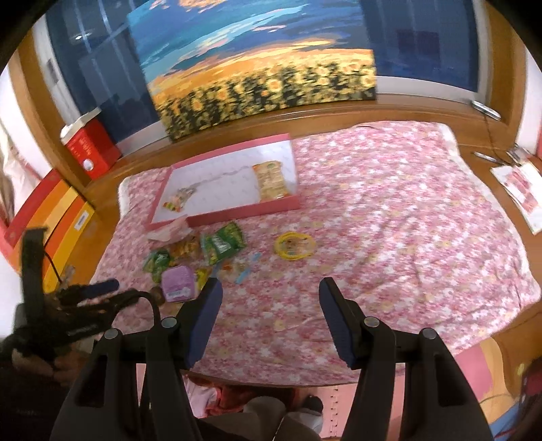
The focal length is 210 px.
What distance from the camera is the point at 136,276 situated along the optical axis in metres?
0.303

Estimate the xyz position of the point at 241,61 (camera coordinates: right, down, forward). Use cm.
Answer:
(-6.1, -33.3, 31.7)

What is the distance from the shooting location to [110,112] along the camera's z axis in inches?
18.00

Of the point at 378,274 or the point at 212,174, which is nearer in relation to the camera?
the point at 378,274

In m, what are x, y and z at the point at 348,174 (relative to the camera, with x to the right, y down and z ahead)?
(0.129, -0.090, 0.326)

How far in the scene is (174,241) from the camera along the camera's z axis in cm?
26.6

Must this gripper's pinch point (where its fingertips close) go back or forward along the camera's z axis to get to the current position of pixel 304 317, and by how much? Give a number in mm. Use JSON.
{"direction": "forward", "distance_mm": 79}

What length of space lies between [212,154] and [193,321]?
40.9cm

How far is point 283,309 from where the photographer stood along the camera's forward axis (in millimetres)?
220

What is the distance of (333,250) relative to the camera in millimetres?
253

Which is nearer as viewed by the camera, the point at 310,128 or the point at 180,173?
the point at 310,128

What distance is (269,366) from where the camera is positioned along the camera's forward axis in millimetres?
181

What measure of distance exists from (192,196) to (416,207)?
0.397m

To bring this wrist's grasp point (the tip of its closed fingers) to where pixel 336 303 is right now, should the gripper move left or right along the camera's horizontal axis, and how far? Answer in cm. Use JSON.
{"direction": "right", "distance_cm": 2.8}

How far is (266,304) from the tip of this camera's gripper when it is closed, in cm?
11.1

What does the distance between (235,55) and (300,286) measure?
0.431 meters

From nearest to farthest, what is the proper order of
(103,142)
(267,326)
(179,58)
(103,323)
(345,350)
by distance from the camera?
(345,350), (103,323), (267,326), (179,58), (103,142)

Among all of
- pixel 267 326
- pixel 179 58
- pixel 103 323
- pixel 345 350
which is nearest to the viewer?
pixel 345 350

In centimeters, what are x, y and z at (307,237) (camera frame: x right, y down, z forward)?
(4.5, 1.3, 26.0)

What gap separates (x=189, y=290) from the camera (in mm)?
244

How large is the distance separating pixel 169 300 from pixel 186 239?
0.321ft

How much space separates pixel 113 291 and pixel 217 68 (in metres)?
0.442

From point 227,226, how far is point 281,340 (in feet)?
0.581

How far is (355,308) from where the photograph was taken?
3.18 inches

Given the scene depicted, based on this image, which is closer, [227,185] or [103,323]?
[103,323]

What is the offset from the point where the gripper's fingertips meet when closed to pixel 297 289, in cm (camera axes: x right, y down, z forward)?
(2.9, 3.5, 10.3)

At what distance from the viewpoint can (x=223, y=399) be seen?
0.706 m
